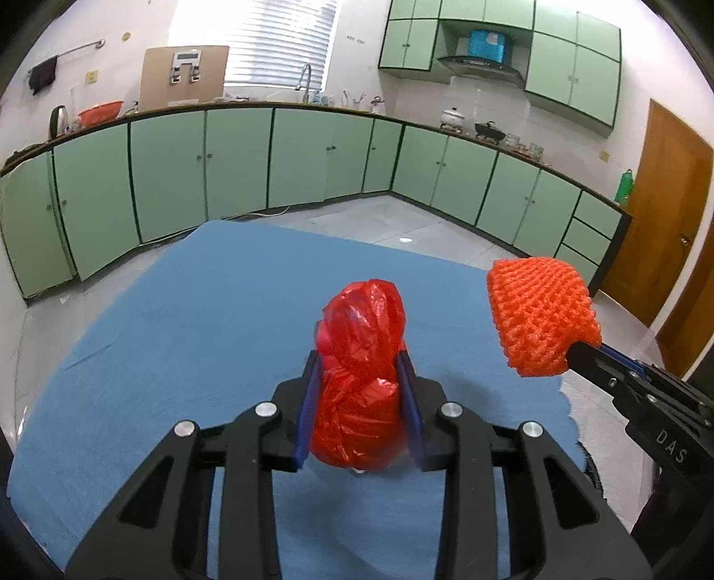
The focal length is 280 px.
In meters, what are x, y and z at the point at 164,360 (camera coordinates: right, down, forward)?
(-0.189, 0.065, 0.210)

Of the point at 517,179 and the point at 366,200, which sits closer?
the point at 517,179

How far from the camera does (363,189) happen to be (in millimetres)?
2336

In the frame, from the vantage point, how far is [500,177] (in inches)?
72.83

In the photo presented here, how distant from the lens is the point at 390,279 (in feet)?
1.26

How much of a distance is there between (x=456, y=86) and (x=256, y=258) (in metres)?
2.98

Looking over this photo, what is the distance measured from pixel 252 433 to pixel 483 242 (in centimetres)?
232.1

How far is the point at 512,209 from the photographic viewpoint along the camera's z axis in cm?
188.4

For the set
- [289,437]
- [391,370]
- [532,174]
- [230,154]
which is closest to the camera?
[289,437]

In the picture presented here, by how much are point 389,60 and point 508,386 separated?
3.10 metres

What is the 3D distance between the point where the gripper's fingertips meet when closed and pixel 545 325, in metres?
0.12

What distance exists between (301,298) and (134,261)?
1421mm

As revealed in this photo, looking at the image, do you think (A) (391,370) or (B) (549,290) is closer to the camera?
(A) (391,370)

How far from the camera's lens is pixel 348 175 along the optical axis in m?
2.09

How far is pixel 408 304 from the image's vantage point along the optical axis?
0.34 m

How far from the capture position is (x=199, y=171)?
1.22m

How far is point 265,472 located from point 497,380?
0.885ft

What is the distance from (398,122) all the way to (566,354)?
2.60 m

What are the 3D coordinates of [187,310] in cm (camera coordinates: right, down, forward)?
(-19.8, 1.9, 26.9)

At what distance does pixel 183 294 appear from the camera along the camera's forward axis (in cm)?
28.8

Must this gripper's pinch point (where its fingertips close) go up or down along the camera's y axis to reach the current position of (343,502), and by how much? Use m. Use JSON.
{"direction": "down", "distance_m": 0.109}

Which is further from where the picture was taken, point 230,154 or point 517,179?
point 517,179

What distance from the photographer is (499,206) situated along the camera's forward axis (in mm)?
1949

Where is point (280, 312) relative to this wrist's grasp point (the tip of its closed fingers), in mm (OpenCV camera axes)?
(-89, -13, 165)

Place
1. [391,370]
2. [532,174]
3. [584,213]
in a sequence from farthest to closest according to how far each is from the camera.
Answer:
[532,174]
[584,213]
[391,370]

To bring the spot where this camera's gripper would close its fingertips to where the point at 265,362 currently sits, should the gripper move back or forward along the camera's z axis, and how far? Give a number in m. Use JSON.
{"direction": "forward", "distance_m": 0.107}

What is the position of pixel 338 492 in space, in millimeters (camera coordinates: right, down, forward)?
(-16, 139, 155)
